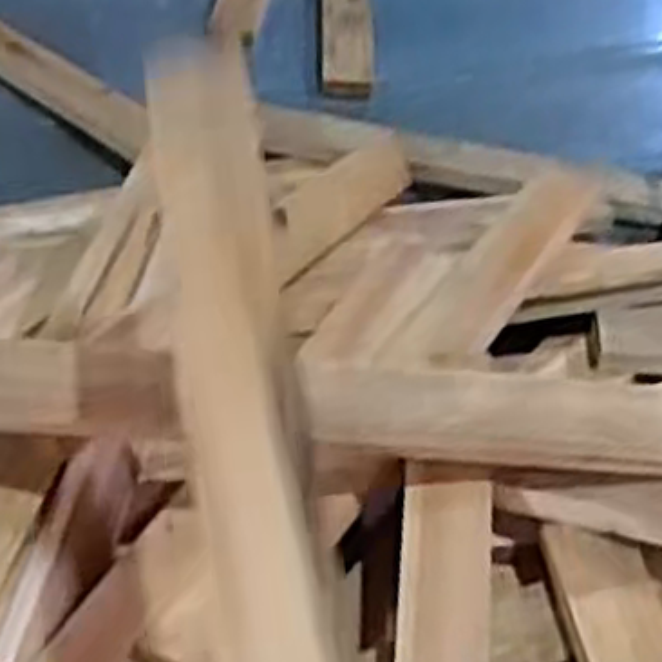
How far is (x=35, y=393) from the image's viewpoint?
70.7 cm

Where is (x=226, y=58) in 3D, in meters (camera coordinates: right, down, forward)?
(-0.053, -0.137, 0.663)

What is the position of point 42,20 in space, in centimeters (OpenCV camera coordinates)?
(-33.2, -35.6, 149.4)

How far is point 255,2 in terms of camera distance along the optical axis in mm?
1500

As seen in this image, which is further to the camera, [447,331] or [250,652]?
[447,331]

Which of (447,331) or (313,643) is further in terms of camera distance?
(447,331)

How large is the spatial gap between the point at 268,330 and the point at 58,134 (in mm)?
738

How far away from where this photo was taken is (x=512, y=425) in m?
0.754

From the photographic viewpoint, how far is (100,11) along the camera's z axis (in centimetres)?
152.0

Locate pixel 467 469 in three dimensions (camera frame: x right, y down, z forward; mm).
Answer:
(81, 83, 775)

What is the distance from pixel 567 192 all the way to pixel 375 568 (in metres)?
0.368

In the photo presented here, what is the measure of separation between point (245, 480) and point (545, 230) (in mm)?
535

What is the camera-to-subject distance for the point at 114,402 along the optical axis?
809 millimetres

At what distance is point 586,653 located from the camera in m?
0.711

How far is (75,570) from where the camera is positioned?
746mm

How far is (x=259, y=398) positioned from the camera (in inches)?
20.60

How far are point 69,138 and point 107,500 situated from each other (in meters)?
0.525

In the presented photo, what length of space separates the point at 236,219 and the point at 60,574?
0.874 ft

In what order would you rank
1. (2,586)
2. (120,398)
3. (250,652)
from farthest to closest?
(120,398) → (2,586) → (250,652)

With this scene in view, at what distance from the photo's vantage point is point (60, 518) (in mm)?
761

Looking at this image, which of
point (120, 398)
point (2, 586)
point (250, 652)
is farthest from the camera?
point (120, 398)

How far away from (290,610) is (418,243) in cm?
55.9
